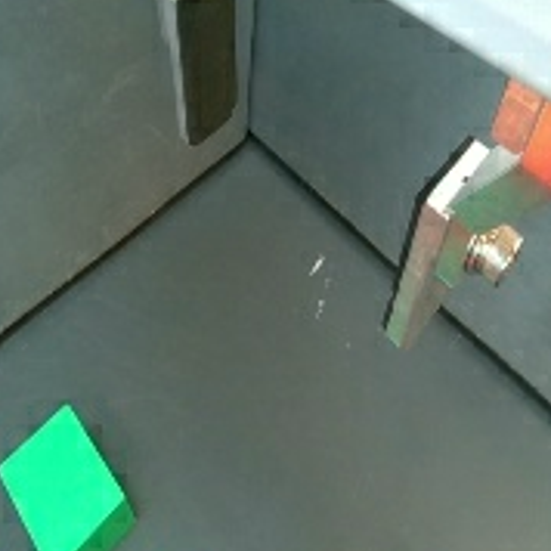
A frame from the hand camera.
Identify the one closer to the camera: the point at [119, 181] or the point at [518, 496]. point at [518, 496]
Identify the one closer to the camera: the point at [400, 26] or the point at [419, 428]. point at [419, 428]
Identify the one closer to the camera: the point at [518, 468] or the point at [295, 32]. point at [518, 468]
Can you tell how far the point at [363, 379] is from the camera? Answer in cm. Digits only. 33.0
